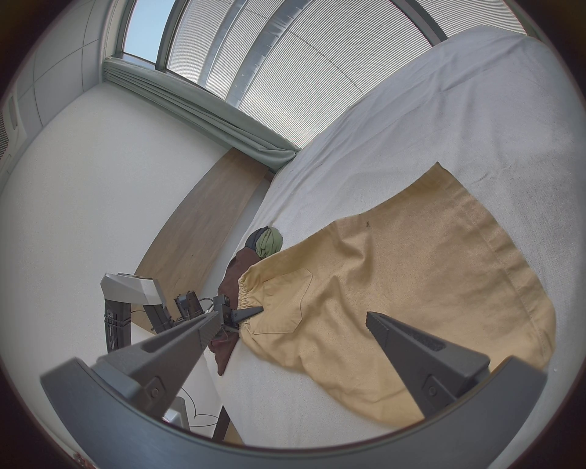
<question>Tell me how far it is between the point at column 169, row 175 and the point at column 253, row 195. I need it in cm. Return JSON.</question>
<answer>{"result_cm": 66.6}</answer>
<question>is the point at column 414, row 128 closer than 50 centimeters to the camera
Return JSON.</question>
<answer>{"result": true}</answer>
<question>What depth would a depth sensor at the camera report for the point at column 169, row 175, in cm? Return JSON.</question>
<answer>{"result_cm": 93.1}</answer>
